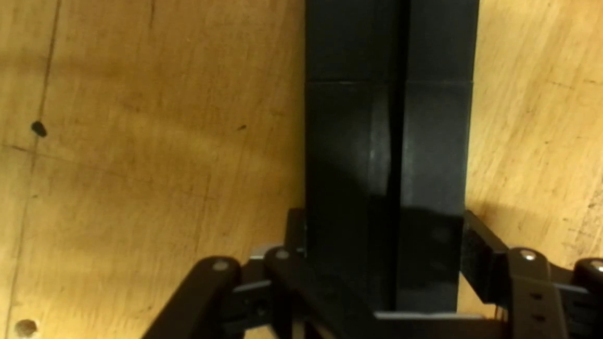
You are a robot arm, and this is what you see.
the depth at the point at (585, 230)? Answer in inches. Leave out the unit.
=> 6.6
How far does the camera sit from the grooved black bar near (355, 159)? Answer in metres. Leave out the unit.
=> 0.147
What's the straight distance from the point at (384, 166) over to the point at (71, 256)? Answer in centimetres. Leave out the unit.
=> 13.9
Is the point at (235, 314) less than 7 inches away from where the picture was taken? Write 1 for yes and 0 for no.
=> 1
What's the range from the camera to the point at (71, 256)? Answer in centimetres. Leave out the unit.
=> 16.7
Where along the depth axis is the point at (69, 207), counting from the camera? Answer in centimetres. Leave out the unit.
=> 16.4
